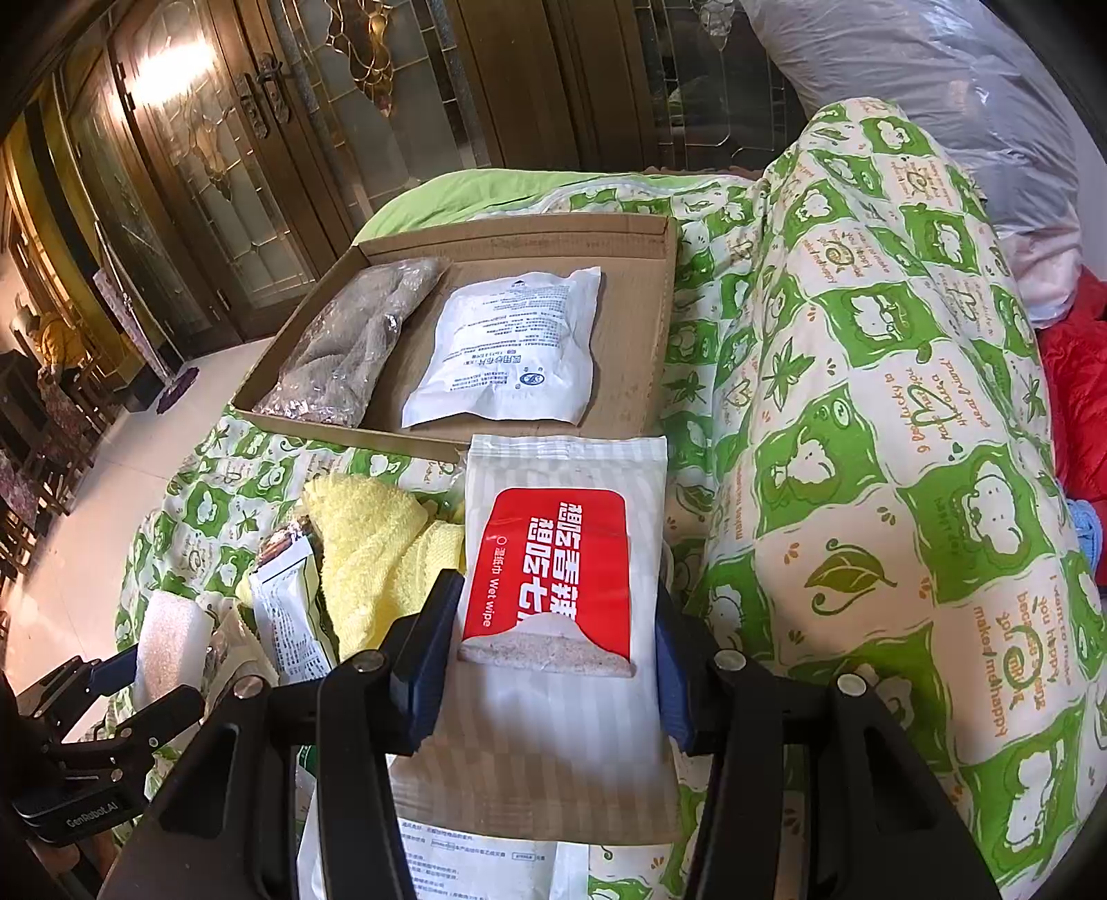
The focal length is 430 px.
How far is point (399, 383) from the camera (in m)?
0.270
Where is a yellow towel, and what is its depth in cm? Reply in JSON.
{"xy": [382, 554], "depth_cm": 15.7}
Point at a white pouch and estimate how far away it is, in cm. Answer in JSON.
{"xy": [513, 354], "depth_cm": 23.6}
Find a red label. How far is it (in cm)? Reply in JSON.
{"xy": [555, 551], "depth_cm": 10.2}
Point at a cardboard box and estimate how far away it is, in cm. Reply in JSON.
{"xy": [632, 248], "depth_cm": 28.2}
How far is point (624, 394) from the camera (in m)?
0.227
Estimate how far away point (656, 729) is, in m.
0.080
